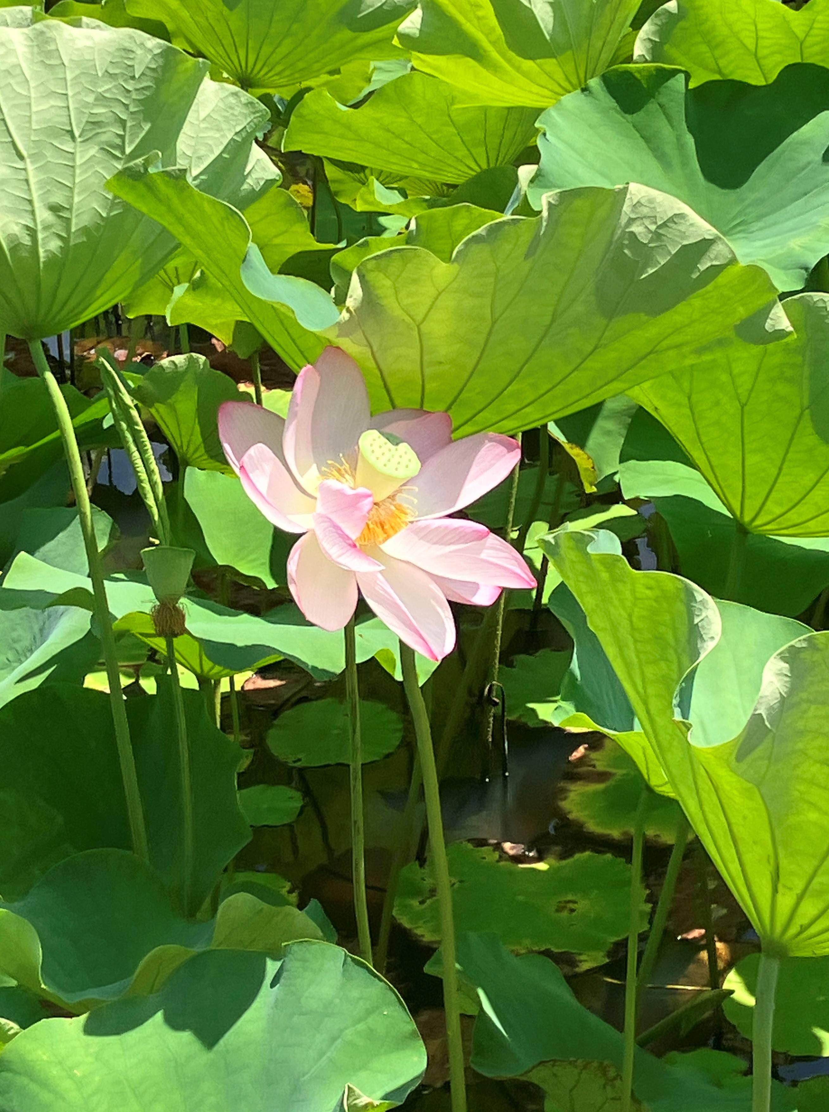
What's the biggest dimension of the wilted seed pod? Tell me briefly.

It's 0.2 feet long.

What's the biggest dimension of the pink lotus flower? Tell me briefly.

It's 0.7 feet long.

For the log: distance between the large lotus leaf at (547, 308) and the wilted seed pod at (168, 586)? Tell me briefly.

About 1.1 feet.

